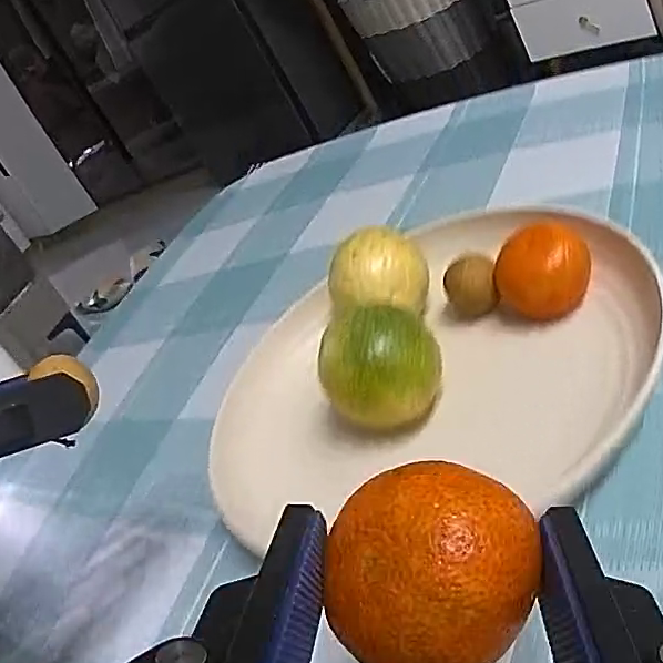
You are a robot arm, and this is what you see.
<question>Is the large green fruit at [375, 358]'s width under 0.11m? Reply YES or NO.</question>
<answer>YES.</answer>
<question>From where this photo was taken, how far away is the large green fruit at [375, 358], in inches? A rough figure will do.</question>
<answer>I'd estimate 11in.</answer>
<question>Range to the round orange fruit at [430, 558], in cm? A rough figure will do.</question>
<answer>It's roughly 10cm from the lens.</answer>
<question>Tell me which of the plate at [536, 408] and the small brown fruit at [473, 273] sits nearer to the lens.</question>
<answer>The plate is nearer the lens.</answer>
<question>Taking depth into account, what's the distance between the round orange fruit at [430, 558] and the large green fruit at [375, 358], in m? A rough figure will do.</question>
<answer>I'd say 0.17m.</answer>
